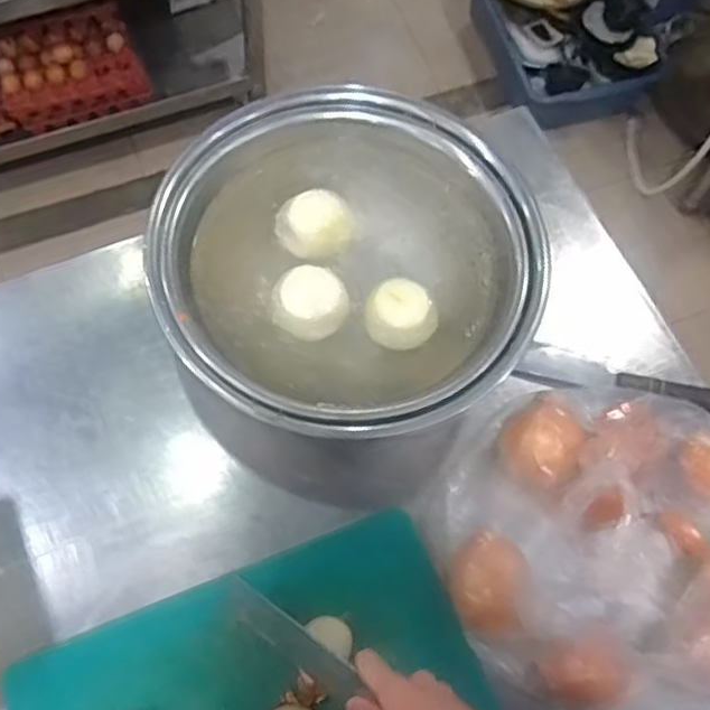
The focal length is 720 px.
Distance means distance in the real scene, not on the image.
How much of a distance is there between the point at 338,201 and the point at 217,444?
0.905 ft

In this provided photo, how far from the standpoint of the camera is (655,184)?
1861mm

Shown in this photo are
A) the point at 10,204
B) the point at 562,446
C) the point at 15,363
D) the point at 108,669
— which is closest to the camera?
the point at 108,669

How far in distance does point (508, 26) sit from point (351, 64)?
0.397 meters

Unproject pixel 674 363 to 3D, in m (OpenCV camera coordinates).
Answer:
(0.337, 0.016, 0.808)

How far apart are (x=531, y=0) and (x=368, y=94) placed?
1.369m

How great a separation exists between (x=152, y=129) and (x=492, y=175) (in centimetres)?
131.8

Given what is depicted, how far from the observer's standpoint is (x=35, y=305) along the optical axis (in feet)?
2.563

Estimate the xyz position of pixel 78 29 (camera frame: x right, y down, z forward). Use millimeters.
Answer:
(-571, -650, 1566)

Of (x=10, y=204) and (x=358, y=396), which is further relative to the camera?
(x=10, y=204)

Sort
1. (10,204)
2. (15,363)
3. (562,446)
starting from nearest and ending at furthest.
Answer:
(562,446) → (15,363) → (10,204)

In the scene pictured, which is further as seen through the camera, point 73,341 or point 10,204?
point 10,204

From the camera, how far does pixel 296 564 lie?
0.669 m

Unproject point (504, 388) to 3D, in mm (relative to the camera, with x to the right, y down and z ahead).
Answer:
(153, 39, 772)

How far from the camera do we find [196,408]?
0.736 metres

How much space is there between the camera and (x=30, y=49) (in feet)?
5.096

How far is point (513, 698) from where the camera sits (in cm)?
61.2

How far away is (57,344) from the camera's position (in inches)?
29.83

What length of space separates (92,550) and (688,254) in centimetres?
165.7

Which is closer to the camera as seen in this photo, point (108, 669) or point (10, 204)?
point (108, 669)

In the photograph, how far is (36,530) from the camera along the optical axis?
0.659m

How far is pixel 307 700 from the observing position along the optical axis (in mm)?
586

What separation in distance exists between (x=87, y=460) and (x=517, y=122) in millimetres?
658
